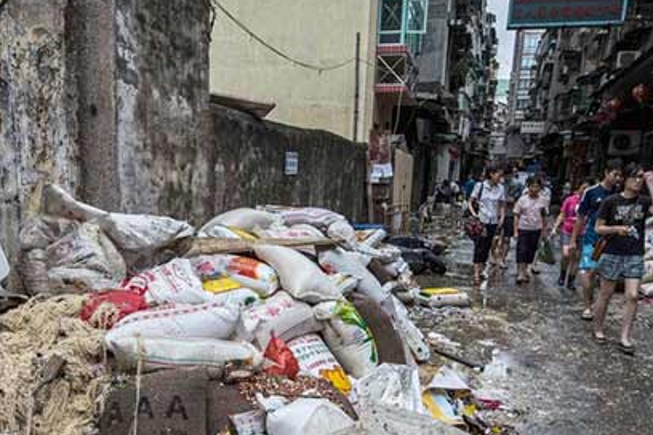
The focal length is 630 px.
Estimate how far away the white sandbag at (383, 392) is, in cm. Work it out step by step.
Opposite edges: (351, 391), (422, 390)
Real size ≈ 34.0 cm
Size in pixels = √((422 - 351)² + (391 - 390)²) = 71 px
Distance = focal length · real size / size in pixels = 630 · 34.0 / 71 = 301.7 cm
